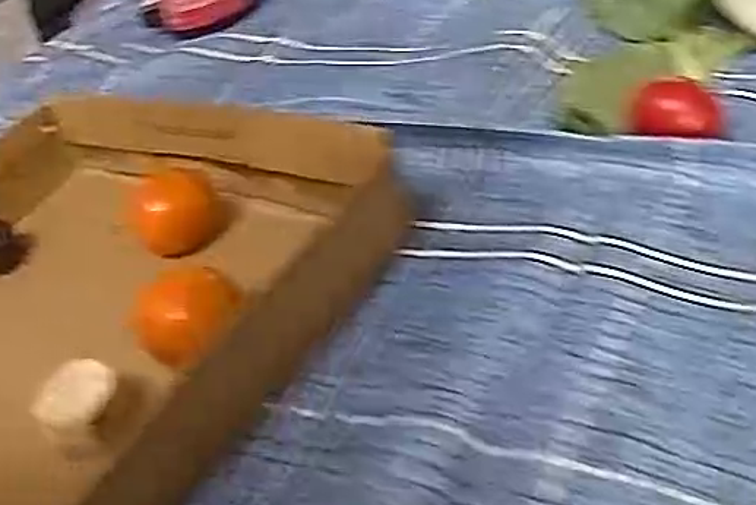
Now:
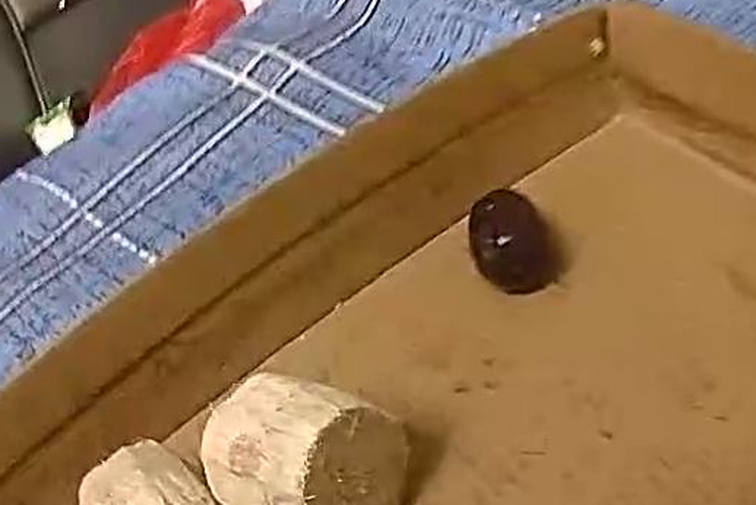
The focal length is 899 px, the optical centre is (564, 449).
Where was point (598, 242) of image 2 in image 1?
[47, 235]
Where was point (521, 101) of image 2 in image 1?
[7, 173]
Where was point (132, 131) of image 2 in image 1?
out of view
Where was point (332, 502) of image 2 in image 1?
out of view
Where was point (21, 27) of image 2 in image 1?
out of view
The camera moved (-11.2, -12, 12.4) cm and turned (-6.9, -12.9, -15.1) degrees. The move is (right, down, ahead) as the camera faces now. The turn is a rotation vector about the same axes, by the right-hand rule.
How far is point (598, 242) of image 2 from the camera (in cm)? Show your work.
Same point in image 1: (47, 235)
Lens distortion: too large to triangulate
Estimated depth ≈ 21.9 cm
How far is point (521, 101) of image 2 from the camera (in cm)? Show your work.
Same point in image 1: (7, 173)
Lens distortion: too large to triangulate
Estimated depth ≈ 22.5 cm
